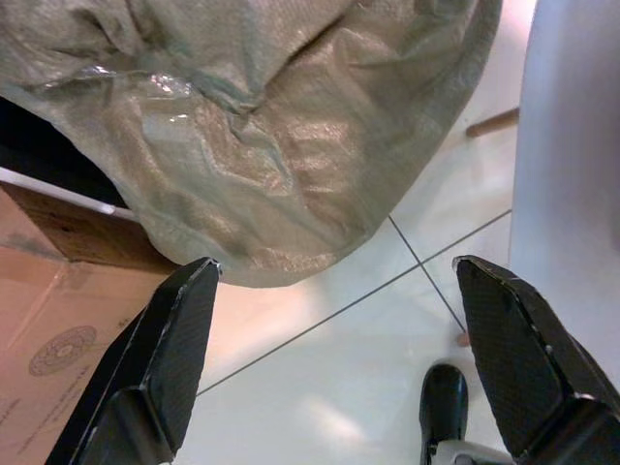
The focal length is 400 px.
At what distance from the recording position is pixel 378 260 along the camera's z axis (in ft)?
2.276

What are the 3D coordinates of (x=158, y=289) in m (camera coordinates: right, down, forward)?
(-0.034, 0.013, 0.088)

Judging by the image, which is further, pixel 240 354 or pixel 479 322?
pixel 240 354

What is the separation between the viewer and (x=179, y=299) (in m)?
0.084

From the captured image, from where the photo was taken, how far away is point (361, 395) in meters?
0.647

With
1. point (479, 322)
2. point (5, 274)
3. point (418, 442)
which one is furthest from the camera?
point (418, 442)

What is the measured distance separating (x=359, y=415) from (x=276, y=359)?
16.8 centimetres

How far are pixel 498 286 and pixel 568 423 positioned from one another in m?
0.031

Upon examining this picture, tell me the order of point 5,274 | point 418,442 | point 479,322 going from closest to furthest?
point 479,322, point 5,274, point 418,442

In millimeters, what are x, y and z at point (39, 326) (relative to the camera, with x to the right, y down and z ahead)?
(-311, 110, 445)

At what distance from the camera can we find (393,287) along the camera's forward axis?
2.215ft

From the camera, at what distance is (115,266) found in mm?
467

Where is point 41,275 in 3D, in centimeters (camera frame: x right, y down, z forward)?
(-28.5, 4.8, 41.1)

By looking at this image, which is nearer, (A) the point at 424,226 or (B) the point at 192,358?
(B) the point at 192,358

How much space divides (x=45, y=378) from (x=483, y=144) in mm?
747

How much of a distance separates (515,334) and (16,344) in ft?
1.734

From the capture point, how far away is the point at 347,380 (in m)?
0.658

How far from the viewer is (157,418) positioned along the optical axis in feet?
0.238

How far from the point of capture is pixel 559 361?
0.071 meters

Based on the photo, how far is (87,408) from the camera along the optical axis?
2.50 inches

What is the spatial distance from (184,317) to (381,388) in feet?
2.047

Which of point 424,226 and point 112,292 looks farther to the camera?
point 424,226

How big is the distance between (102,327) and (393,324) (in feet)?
1.439
